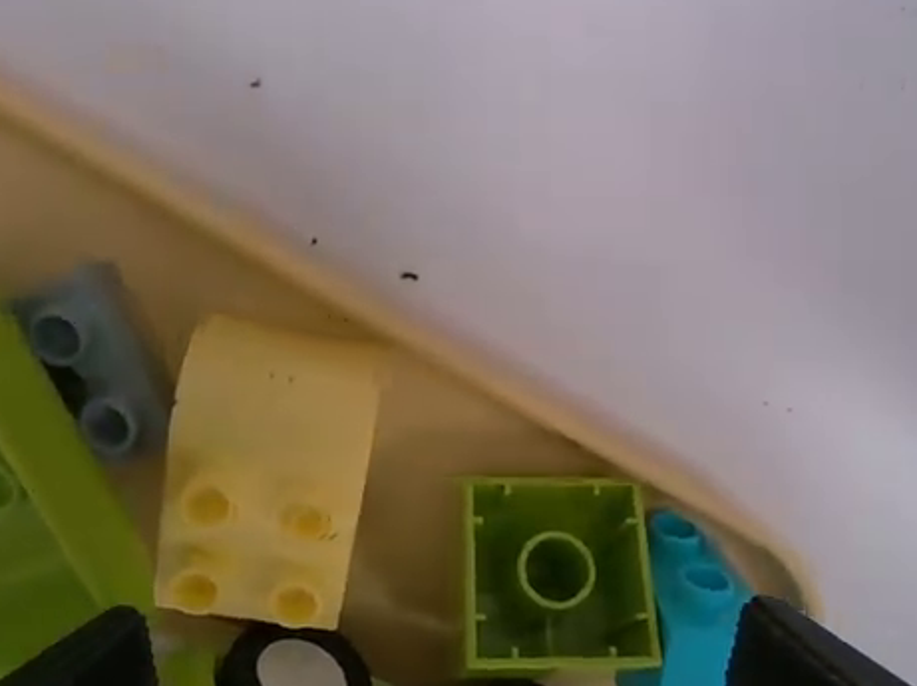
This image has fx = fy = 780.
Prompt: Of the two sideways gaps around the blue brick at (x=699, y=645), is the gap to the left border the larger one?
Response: Yes.

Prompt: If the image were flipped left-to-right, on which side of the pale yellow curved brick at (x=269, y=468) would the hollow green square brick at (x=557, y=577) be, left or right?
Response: Left.

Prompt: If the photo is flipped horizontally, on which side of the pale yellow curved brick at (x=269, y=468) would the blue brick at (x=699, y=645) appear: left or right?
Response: Left.

